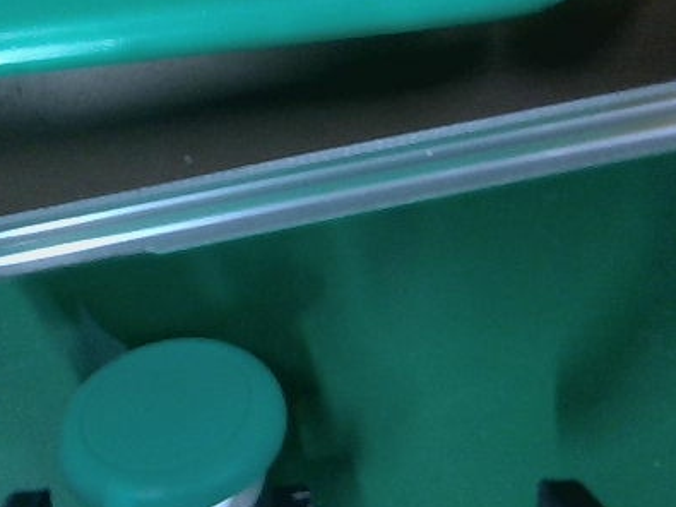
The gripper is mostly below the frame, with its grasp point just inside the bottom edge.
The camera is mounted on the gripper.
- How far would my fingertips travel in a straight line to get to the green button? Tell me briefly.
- 3.6 centimetres away.
